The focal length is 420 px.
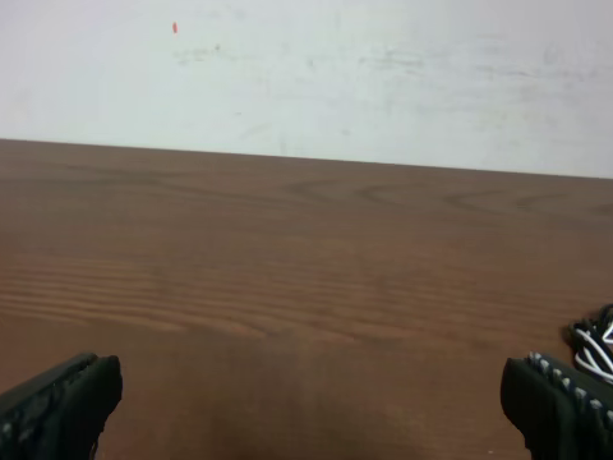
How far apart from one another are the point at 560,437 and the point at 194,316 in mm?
290

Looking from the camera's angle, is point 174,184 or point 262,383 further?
point 174,184

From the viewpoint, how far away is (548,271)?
40.3cm

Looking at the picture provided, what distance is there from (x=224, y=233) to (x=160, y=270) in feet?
0.263

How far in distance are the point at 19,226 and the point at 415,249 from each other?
15.96 inches

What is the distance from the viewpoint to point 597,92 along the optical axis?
0.537m

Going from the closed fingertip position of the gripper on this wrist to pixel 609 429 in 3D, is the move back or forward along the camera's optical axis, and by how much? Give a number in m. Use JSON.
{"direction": "back", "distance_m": 0.029}

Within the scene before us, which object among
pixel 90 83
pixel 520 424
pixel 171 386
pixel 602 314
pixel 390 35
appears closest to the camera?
pixel 520 424

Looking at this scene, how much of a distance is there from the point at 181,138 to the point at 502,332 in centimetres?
48.5

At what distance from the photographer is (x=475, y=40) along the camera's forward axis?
513 mm

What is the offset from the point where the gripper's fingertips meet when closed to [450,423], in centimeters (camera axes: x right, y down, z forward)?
(9.1, 9.0, 16.6)

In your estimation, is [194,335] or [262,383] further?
[194,335]

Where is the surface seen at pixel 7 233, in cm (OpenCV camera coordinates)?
(-29.8, 0.3, 41.6)

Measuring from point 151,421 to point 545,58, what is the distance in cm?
58.7

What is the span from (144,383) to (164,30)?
44.4 cm

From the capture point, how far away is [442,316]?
1.131 ft

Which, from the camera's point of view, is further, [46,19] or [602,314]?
[46,19]

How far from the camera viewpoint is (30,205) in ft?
1.519

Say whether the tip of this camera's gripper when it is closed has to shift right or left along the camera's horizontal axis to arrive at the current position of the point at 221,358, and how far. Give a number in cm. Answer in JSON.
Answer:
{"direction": "left", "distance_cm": 6.2}

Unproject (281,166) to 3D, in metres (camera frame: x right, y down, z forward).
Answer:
(-0.034, -0.088, 0.579)

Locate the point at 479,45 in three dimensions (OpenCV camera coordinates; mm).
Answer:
(219, -233, 517)

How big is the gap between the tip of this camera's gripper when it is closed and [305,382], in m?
0.202

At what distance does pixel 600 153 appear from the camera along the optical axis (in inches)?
22.87

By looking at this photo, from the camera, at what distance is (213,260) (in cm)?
39.6

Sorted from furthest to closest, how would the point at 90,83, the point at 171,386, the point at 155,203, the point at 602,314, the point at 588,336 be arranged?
the point at 90,83
the point at 155,203
the point at 602,314
the point at 588,336
the point at 171,386

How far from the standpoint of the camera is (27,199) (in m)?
0.471

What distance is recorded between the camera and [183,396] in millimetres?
271
